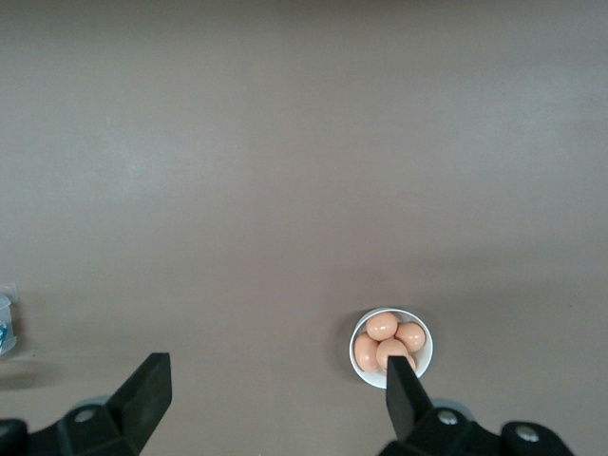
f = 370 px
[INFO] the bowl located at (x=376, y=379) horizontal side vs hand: Right
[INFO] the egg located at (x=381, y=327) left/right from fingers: 0.118 m to the right
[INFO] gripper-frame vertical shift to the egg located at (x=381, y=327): 0.116 m down
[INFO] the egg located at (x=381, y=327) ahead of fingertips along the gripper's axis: 0.335 m
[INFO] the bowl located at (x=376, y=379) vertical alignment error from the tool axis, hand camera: 0.196 m down
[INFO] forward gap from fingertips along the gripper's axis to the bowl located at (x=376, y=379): 0.340 m
